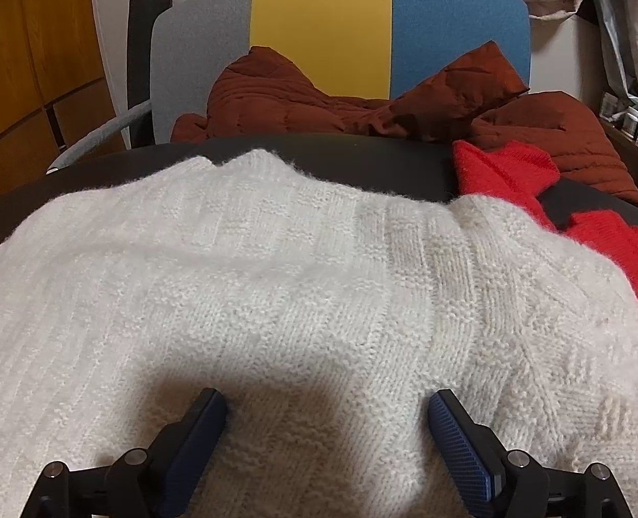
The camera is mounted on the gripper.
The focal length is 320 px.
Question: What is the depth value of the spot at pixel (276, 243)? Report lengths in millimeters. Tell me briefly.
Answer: Maybe 168 millimetres.

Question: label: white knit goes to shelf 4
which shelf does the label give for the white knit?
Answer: Shelf 4

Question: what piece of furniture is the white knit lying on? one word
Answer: Table

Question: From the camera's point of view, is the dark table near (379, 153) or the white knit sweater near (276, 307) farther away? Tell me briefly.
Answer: the dark table

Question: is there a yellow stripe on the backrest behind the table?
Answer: Yes, there's a yellow stripe between the grey and blue parts.

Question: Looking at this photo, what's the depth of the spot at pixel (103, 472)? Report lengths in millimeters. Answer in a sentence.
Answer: The spot at pixel (103, 472) sits about 55 millimetres away.

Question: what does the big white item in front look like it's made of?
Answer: It looks like knitted yarn, maybe wool.

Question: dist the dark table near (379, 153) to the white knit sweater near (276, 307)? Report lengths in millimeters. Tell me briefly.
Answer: Just about 220 millimetres.

